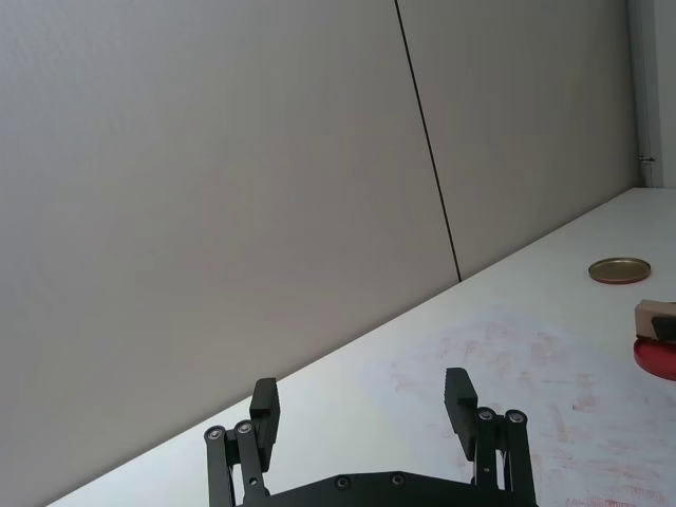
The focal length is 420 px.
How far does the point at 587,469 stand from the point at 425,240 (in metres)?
0.347

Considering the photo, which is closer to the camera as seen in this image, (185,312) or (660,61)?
(185,312)

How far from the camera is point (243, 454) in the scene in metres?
0.150

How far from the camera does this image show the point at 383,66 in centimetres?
51.9

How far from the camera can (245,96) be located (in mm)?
446

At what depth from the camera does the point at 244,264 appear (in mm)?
470

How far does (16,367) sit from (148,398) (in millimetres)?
123

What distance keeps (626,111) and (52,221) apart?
0.904 metres

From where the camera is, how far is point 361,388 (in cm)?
44.1

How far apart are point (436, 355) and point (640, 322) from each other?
192mm

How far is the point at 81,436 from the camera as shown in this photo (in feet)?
1.359

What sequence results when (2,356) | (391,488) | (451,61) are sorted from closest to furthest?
(391,488)
(2,356)
(451,61)

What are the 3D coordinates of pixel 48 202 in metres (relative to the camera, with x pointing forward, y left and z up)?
(0.377, 0.267, 0.041)

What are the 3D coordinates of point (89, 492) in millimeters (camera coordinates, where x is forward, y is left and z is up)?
(398, 242, -237)

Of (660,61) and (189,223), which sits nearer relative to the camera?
(189,223)

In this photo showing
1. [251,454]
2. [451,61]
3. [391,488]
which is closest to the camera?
[391,488]

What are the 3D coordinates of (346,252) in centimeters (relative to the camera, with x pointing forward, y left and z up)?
(52.9, -0.9, -0.7)

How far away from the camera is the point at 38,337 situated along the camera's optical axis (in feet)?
1.271

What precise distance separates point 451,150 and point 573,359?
31.7 centimetres

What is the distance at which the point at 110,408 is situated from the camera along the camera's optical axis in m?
0.423

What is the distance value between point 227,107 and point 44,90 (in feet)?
0.528

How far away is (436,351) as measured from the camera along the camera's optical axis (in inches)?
18.34

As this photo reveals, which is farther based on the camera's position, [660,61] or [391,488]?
[660,61]
